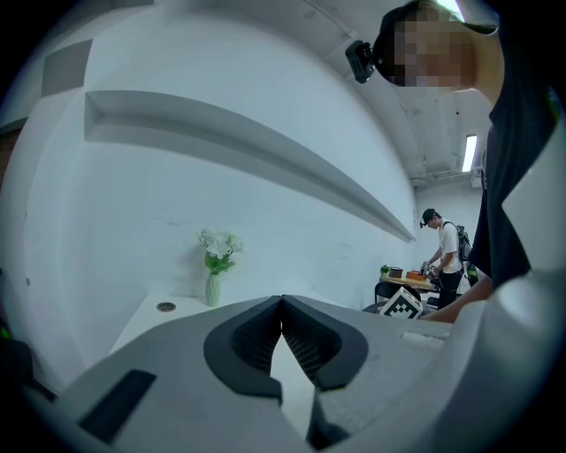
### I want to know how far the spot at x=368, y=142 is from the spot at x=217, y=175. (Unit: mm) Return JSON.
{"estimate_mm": 1457}

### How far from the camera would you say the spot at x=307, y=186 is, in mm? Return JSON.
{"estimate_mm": 809}

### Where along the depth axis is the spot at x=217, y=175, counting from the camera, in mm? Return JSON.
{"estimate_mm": 537}

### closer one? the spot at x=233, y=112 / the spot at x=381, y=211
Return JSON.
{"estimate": "spot at x=233, y=112"}

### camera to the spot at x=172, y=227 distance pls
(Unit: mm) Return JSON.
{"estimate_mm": 436}

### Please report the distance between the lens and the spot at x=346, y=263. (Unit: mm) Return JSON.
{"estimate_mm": 1001}

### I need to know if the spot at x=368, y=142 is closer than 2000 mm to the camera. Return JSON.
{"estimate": true}

